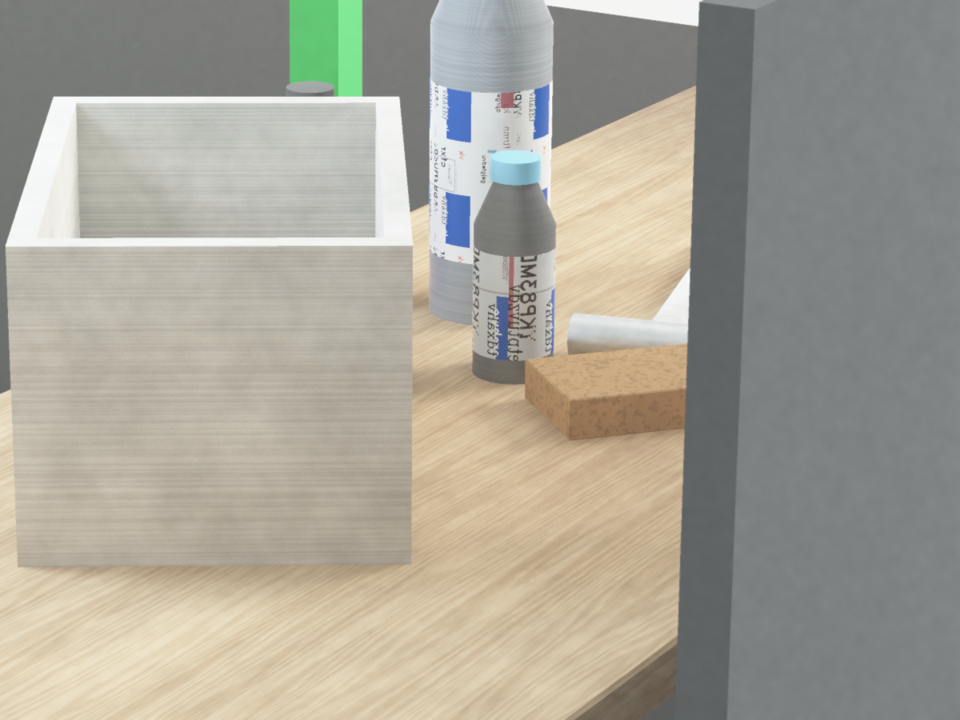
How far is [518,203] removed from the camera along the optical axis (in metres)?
1.88

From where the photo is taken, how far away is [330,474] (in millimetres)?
1624

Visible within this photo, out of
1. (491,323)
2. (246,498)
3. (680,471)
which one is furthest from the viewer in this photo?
(491,323)

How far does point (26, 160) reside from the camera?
5.79 meters

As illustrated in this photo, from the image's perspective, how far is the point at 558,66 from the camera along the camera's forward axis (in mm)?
6516

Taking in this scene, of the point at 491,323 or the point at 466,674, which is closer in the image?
the point at 466,674

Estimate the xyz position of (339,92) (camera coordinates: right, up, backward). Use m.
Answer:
(-0.200, 0.380, -4.570)

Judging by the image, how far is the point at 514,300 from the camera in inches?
74.44

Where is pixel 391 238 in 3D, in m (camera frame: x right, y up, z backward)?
(-0.044, 0.061, -1.599)

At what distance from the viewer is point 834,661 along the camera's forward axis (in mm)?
1178

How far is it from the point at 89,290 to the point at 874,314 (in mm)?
548

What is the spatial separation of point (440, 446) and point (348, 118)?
203mm

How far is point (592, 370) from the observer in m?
1.86

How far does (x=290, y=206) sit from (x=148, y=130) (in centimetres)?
9.3

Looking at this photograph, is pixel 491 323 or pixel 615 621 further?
pixel 491 323

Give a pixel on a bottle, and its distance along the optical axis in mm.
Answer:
(513, 271), 1885 mm

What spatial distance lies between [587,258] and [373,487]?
0.56 metres

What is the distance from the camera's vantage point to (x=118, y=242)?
158.7cm
